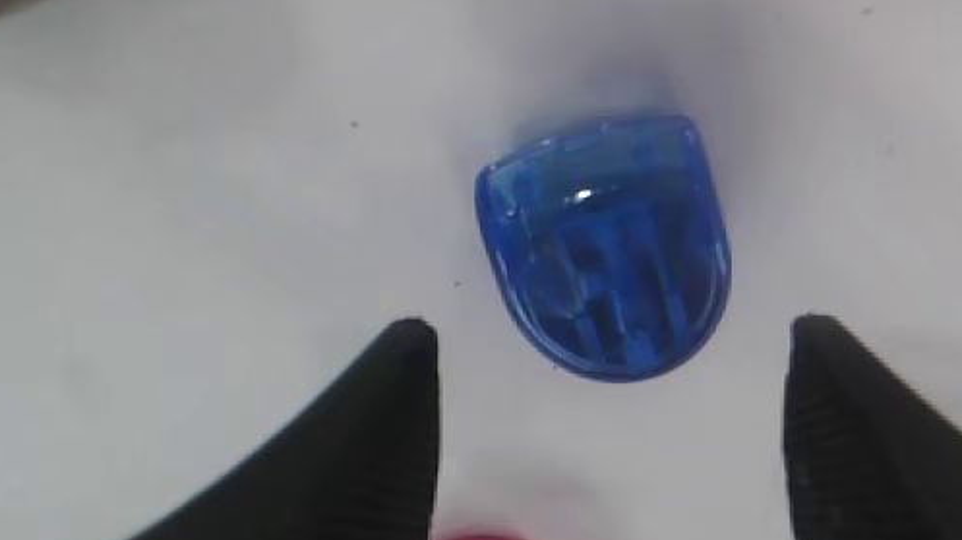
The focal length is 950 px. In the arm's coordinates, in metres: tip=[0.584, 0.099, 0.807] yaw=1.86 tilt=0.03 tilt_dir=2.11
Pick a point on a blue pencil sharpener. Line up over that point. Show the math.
Blue pencil sharpener: pixel (602, 229)
Spot straight below the gripper: (608, 282)
Offset right in the picture ≈ -0.002 m
Offset up in the picture ≈ 0.009 m
Picture right, in the arm's axes = (cos(yaw), sin(yaw)) = (cos(1.86), sin(1.86)) = (-0.285, 0.958)
Picture up, in the arm's axes = (-sin(yaw), cos(yaw)) = (-0.958, -0.285)
Move = offset right × picture right + offset up × picture up = -0.002 × (-0.285, 0.958) + 0.009 × (-0.958, -0.285) = (-0.008, -0.004) m
Goal = tip + move = (0.584, 0.099) + (-0.008, -0.004) = (0.576, 0.095) m
Distance to move = √((-0.008)² + (-0.004)²) = 0.009 m
Lined up before moving (within 0.02 m)? 0.009 < 0.02, so yes
